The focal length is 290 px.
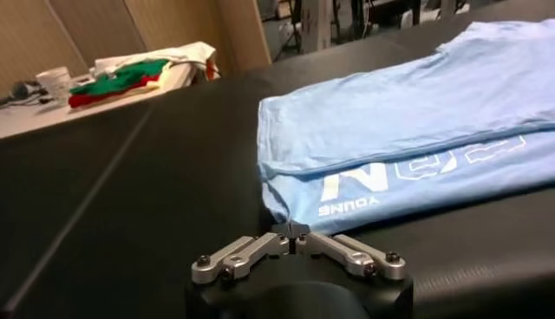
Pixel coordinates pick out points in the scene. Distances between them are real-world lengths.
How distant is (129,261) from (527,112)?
43.0 centimetres

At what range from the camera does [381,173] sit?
0.871 feet

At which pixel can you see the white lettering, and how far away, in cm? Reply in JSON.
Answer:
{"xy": [376, 179], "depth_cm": 26.2}

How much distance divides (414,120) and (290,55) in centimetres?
330.4

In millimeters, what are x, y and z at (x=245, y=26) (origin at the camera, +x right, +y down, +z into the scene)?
(-177, -731, 1549)

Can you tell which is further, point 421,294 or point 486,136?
point 486,136

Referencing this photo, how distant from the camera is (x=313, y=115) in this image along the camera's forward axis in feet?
1.244

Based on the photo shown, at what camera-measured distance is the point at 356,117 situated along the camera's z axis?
35.8 cm

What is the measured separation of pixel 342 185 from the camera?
0.275 meters

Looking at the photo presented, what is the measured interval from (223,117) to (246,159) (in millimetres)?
146

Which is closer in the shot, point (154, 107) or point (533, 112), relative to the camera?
point (533, 112)

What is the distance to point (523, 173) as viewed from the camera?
233mm

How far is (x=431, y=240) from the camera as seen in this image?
215 mm

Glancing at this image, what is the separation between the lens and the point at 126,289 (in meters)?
0.247

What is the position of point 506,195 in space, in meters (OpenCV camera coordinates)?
(0.187, 0.029, 0.231)

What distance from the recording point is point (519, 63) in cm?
37.5

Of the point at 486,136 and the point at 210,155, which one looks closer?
the point at 486,136

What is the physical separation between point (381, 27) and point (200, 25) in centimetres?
263.0
